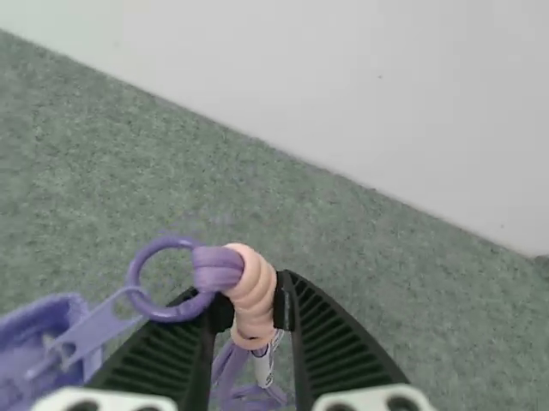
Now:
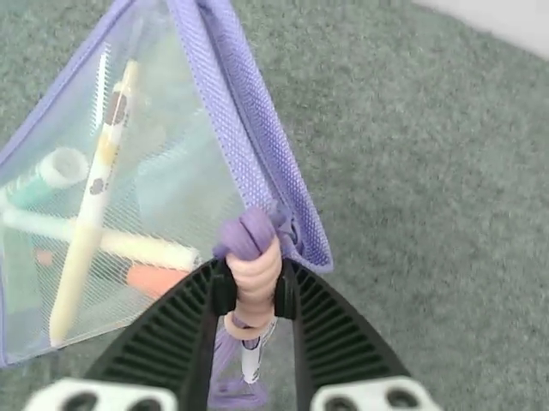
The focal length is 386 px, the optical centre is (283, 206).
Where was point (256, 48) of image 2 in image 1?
[177, 197]
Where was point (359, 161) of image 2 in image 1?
hidden
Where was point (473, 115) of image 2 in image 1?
[367, 256]
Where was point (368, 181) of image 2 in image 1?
hidden
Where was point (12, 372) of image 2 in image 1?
out of view
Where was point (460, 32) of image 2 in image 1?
[351, 189]
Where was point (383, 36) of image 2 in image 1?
[289, 190]
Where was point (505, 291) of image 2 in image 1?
out of view
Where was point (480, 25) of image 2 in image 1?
[366, 184]
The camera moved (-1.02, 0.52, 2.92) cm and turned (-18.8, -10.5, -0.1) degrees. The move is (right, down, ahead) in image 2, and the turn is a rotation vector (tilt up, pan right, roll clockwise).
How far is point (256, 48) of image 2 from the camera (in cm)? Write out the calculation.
Match in image 1: (177, 197)
Lens distortion: small
Without the rotation = (177, 197) rotated by (18.8, 10.5, 0.1) degrees = (247, 67)
Parallax in y = 67 - 48 = 19 px
Pixels from centre = 67 - 206 = -139 px
Depth = (focal length * move down - pixels from centre * move ahead) / parallax = (386 * 0.52 - (-139) * 2.92) / 19 = (200.72 - (-405.88)) / 19 = 606.6 / 19 = 31.9 cm
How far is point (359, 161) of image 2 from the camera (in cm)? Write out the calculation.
Match in image 1: hidden, so can't triangulate
Estimated depth: about 32.0 cm
